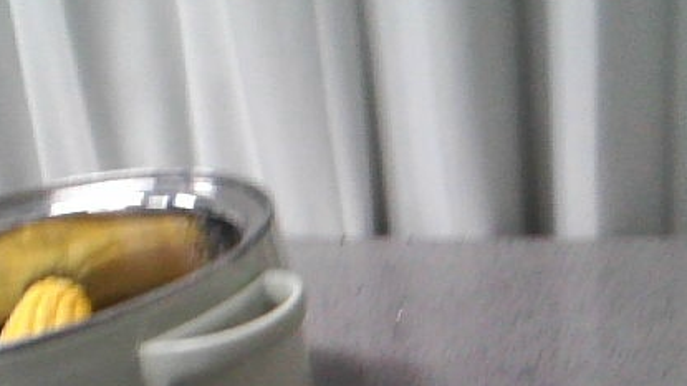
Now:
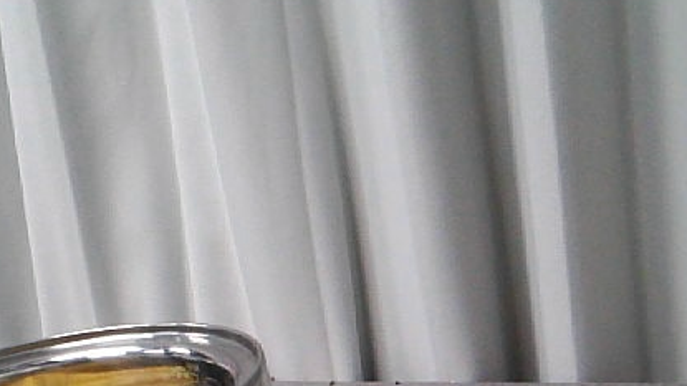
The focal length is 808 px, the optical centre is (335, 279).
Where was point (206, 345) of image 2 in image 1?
[212, 196]
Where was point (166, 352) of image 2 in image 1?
[170, 204]
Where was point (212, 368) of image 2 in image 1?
[219, 221]
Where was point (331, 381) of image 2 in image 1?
[342, 234]
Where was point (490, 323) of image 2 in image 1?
[509, 176]
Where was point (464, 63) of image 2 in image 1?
out of view
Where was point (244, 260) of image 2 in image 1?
[251, 107]
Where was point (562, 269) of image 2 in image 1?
[589, 117]
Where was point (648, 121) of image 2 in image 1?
out of view
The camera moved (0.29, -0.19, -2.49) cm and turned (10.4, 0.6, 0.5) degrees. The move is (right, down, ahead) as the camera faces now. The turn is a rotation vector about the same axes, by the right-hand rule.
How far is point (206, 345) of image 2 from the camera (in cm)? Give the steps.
Match in image 1: (212, 196)
Lens distortion: small
Corrected for the turn = (212, 196) rotated by (-10.4, -0.6, -0.5) degrees = (203, 344)
Shift in x = 203 - 206 = -3 px, too small to triangulate
Estimated depth: about 47.2 cm
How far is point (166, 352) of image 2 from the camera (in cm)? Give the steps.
Match in image 1: (170, 204)
Lens distortion: small
Corrected for the turn = (170, 204) rotated by (-10.4, -0.6, -0.5) degrees = (161, 353)
Shift in x = 161 - 166 = -5 px, too small to triangulate
Estimated depth: about 49.1 cm
